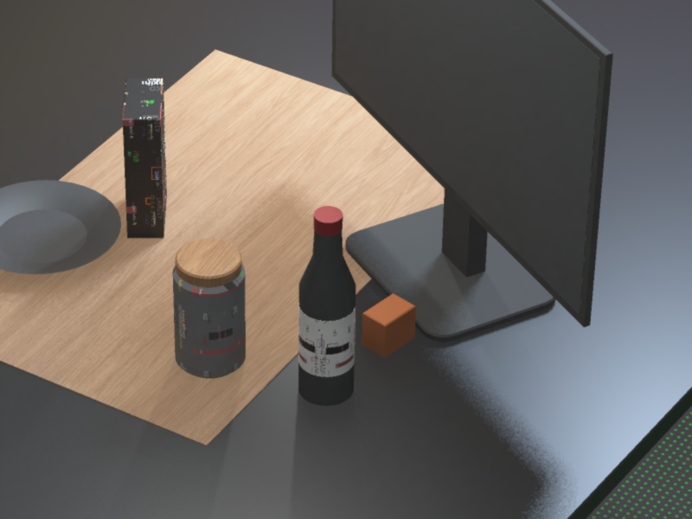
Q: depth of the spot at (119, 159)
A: Approx. 3.36 m.
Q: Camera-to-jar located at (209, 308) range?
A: Approx. 2.97 m.
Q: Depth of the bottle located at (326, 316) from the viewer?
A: Approx. 2.93 m.
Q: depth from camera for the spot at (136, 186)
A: Approx. 3.19 m.
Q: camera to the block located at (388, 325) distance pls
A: Approx. 3.04 m.
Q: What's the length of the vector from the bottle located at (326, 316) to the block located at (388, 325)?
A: Approx. 0.13 m.
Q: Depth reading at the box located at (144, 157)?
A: Approx. 3.16 m.
